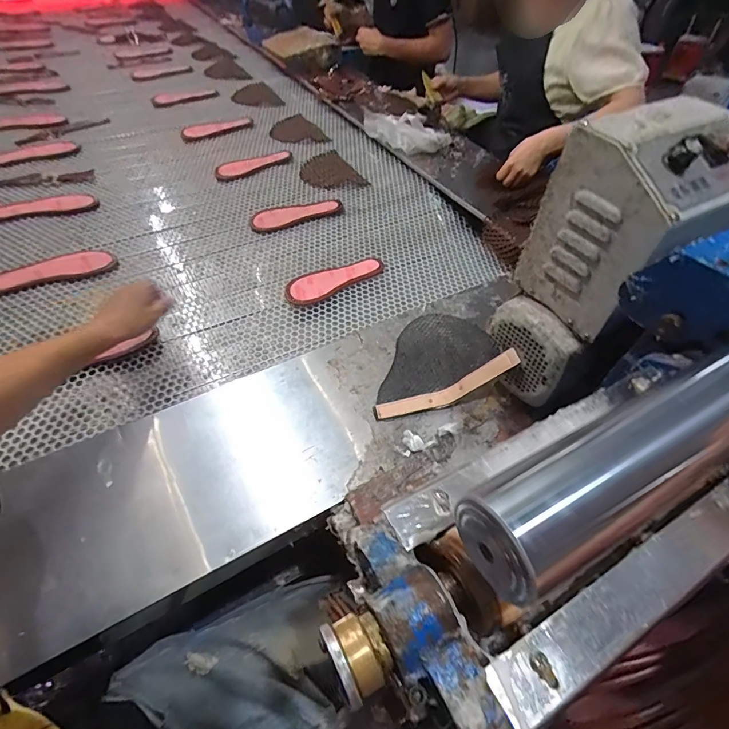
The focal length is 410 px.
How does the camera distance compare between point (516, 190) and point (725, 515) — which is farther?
point (516, 190)

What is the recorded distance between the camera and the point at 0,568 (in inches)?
18.54

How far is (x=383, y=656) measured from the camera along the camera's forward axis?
0.208 metres

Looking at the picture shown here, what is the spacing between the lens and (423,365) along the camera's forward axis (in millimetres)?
674

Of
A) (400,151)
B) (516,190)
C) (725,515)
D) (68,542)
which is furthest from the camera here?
(400,151)

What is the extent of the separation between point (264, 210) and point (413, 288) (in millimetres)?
429

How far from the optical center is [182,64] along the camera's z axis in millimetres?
1506

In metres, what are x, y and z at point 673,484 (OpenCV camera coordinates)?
(0.160, 0.062, 0.214)

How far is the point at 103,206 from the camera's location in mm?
977

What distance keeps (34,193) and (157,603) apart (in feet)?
3.528

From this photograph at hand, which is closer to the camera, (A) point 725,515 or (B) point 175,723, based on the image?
(A) point 725,515

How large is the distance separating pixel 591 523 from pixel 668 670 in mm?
234

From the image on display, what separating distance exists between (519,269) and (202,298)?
605 mm

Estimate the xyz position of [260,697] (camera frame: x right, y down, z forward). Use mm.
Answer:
(-121, 384, 477)

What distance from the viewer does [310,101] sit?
1.383 m

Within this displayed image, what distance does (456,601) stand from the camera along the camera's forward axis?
229 millimetres

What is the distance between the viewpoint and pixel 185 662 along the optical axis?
48.5cm

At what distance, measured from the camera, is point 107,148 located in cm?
125.1

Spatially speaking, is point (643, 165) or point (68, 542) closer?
point (643, 165)

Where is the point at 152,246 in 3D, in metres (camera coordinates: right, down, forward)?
(-0.472, -0.262, 0.921)

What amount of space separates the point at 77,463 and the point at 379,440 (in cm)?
41.2

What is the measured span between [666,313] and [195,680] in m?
0.621

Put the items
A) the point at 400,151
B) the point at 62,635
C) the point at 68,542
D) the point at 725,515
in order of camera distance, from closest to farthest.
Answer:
the point at 725,515, the point at 62,635, the point at 68,542, the point at 400,151
